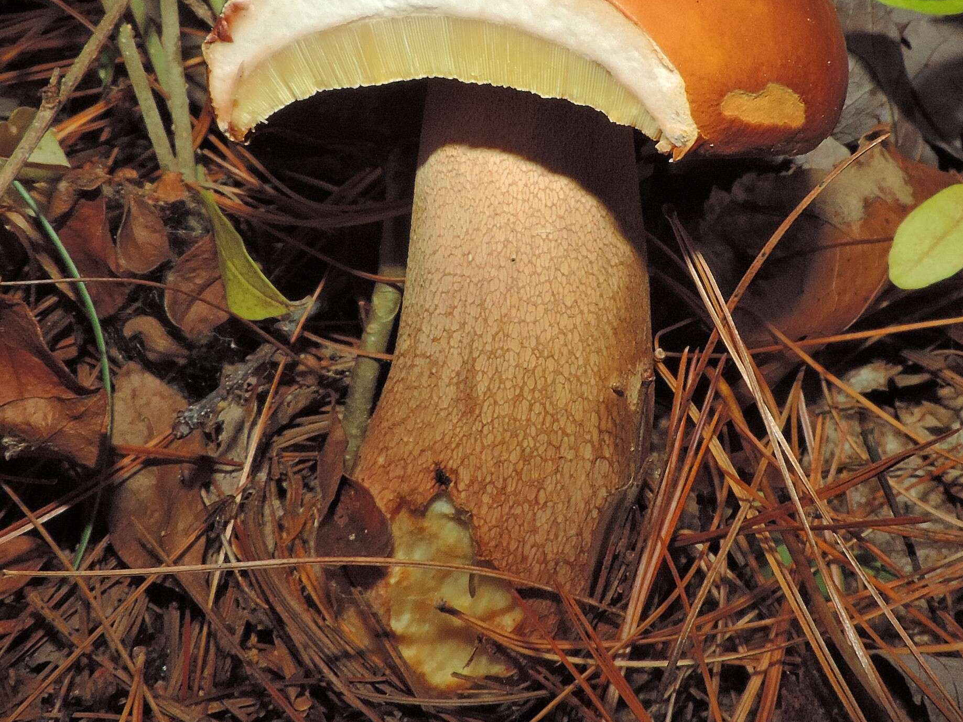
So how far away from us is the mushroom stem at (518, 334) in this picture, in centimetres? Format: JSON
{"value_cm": 21.0}
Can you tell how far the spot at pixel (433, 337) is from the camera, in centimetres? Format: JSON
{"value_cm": 21.5}
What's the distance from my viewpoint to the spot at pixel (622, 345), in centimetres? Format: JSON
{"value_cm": 21.8}
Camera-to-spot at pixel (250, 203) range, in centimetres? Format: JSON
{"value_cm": 25.9}
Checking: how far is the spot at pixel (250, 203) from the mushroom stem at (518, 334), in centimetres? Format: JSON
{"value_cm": 8.4}
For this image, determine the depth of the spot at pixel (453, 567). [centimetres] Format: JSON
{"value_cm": 20.4}
